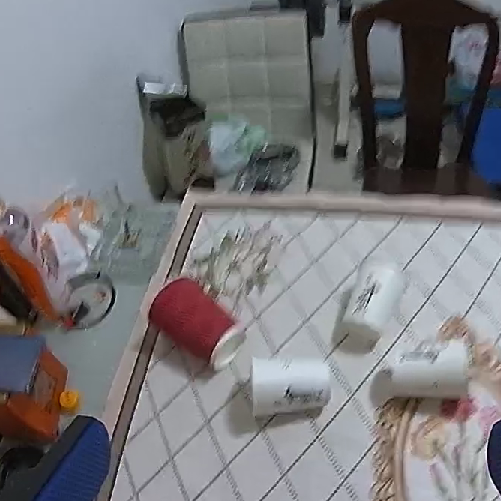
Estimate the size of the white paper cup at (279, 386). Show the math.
Physical span ≈ 9.1 cm
Opposite edges: (250, 388), (331, 385)
Span in pixels = √((331 - 250)² + (388 - 385)²) = 81 px
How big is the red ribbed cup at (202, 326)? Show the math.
Physical span ≈ 12.5 cm
Opposite edges: (160, 291), (235, 355)
Span in pixels = √((235 - 160)² + (355 - 291)²) = 99 px
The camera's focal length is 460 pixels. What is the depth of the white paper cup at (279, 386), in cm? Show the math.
Distance from the camera = focal length × physical span / span in pixels = 460 × 9.1 / 81 = 51.7 cm
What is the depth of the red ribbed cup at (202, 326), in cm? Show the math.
Distance from the camera = focal length × physical span / span in pixels = 460 × 12.5 / 99 = 58.1 cm
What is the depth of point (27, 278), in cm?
58.1
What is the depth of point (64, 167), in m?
0.824
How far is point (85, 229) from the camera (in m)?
0.730
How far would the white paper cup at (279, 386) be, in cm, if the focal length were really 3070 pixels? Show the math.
Distance from the camera = focal length × physical span / span in pixels = 3070 × 9.1 / 81 = 344.9 cm
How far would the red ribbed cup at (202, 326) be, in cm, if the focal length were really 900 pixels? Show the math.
Distance from the camera = focal length × physical span / span in pixels = 900 × 12.5 / 99 = 113.6 cm
